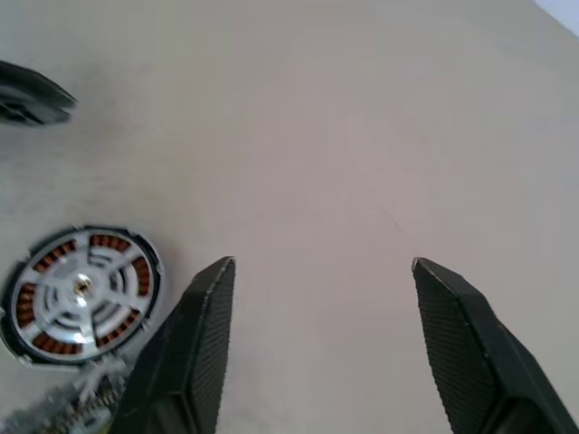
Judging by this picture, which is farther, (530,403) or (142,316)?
(142,316)

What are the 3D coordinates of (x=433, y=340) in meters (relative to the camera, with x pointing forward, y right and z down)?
(0.090, 0.038, 0.031)

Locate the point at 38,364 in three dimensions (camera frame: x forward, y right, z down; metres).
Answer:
(0.194, -0.136, 0.081)

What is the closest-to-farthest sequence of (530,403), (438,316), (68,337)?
1. (530,403)
2. (438,316)
3. (68,337)

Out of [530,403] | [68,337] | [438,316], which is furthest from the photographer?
[68,337]

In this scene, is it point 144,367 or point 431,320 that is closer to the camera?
point 144,367

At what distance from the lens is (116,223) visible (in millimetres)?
250

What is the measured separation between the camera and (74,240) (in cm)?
22.3

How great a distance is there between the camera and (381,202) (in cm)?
29.2

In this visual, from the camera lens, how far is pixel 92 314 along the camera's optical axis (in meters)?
0.206

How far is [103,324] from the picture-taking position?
204 mm

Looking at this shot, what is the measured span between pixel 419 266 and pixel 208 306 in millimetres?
59

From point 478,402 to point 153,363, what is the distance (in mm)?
62

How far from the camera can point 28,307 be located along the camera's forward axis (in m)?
0.202

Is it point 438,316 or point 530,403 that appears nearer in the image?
point 530,403

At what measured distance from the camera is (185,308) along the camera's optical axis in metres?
0.078

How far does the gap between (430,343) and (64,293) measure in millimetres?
203

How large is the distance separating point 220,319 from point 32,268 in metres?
0.184

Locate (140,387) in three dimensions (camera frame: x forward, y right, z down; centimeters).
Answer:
(6.3, -2.6, 3.0)

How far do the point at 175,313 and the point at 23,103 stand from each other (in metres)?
0.235

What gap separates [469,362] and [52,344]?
21.2 centimetres

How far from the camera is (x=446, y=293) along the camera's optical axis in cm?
8.3

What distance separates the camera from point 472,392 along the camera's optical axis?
0.070 m
